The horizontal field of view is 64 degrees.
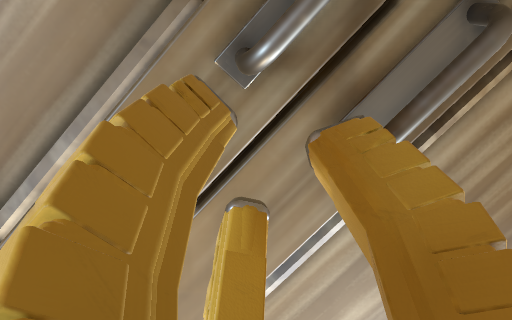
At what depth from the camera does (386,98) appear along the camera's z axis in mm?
185

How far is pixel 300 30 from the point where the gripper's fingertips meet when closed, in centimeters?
5.0

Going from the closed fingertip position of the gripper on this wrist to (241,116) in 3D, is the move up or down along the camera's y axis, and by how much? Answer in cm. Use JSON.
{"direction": "up", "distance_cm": 2.1}

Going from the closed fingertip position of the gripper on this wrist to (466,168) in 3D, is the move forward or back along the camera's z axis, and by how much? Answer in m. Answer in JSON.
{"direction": "forward", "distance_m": 0.081}

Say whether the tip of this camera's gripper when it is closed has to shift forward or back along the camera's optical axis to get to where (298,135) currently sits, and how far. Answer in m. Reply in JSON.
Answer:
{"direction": "forward", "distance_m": 0.054}

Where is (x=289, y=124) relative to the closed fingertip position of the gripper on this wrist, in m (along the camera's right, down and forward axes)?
(0.013, -0.018, 0.051)

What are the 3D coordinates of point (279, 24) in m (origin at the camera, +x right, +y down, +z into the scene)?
(0.008, -0.047, 0.142)

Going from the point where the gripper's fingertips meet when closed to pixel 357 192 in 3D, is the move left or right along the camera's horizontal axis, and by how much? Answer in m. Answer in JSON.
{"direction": "right", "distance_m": 0.023}

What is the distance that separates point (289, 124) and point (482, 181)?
4.51 inches

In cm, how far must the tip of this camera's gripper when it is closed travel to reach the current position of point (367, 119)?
3.6

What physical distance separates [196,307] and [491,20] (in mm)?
189

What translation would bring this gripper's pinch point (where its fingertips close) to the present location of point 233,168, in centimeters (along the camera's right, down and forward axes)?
(-1.3, 0.2, 6.2)

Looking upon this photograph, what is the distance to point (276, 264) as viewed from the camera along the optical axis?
215 mm

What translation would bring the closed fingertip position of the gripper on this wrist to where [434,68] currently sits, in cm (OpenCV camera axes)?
(7.7, -4.2, 4.7)

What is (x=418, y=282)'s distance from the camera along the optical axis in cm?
7.4

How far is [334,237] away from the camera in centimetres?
22.4

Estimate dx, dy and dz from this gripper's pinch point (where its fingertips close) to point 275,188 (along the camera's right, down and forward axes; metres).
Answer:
(0.007, 0.012, 0.063)

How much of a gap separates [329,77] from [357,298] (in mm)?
135

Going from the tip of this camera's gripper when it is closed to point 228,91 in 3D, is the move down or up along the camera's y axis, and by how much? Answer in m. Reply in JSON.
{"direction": "up", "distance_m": 0.032}

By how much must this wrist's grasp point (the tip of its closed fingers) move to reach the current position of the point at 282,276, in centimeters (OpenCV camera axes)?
(1.2, 6.0, 8.4)
